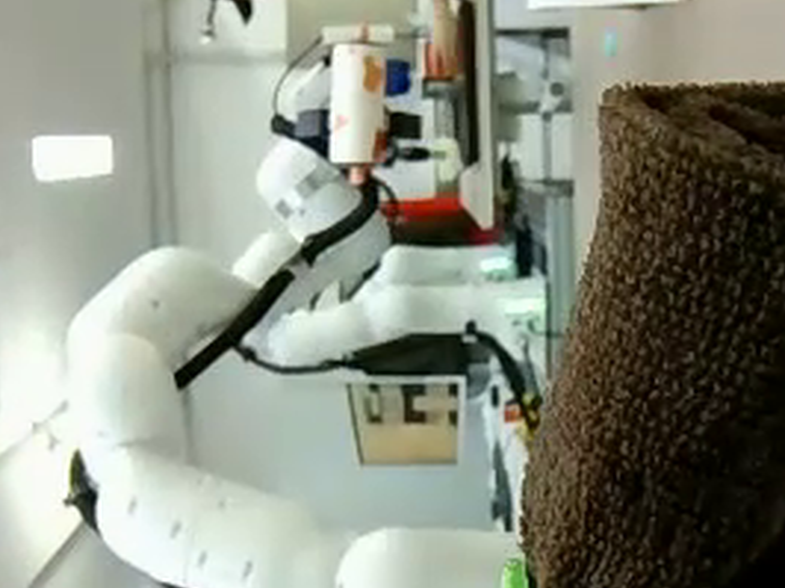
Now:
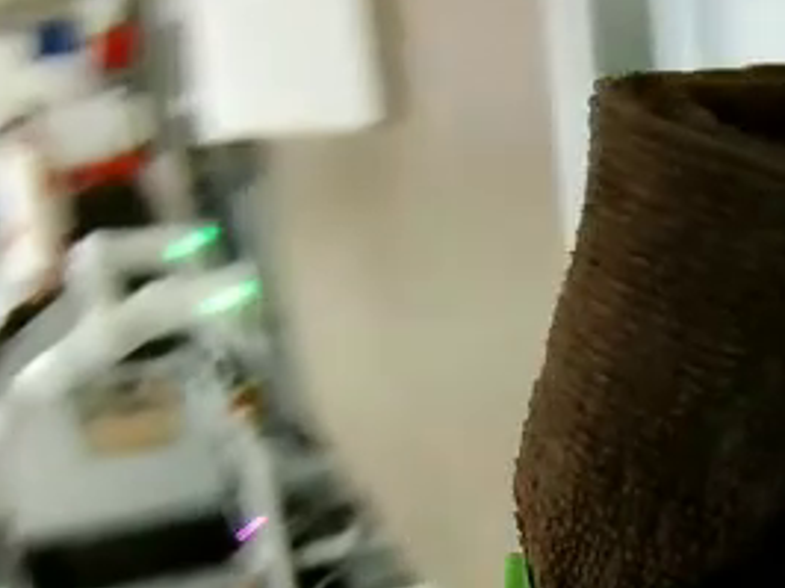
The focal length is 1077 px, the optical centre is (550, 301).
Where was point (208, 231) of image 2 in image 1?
[503, 256]
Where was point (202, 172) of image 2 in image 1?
[511, 197]
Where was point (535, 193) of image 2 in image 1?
out of view
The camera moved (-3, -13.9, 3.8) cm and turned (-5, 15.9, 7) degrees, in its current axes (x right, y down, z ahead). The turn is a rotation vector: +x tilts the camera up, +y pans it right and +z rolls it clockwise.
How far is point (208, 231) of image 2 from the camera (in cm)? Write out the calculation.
In image 1: (503, 256)
Lens distortion: too large to triangulate
Depth by eye ≈ 269.0 cm
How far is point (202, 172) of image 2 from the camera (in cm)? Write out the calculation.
In image 1: (511, 197)
Lens distortion: too large to triangulate
Depth by eye ≈ 265.0 cm
